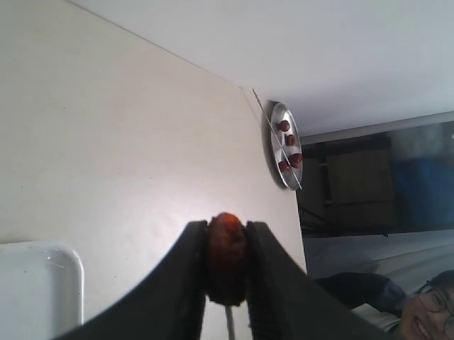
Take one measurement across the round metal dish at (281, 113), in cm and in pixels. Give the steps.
Real span ~ 20.2 cm
Edge pixels: (279, 102), (293, 190)
Apparent span = sqrt((293 - 279)**2 + (190 - 102)**2) = 89 px
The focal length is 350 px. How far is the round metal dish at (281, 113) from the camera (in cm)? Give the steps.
Distance from the camera = focal length * real span / apparent span = 350 * 20.2 / 89 = 79.4 cm
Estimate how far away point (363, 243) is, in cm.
186.9
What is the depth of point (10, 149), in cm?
25.7
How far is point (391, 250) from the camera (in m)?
1.777
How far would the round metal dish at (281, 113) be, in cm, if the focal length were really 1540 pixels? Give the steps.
Distance from the camera = focal length * real span / apparent span = 1540 * 20.2 / 89 = 349.5 cm
